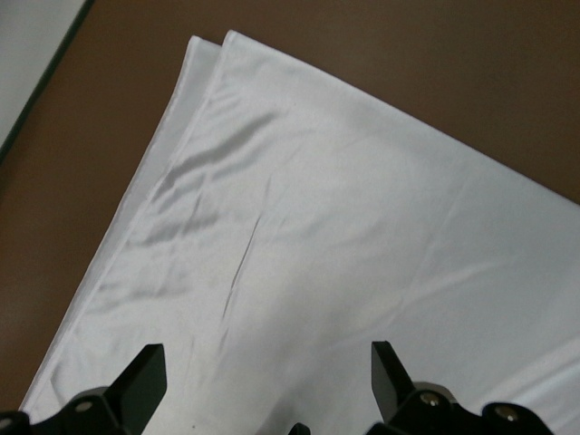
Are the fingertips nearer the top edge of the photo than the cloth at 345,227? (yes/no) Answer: No
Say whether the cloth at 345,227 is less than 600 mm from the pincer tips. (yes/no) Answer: Yes
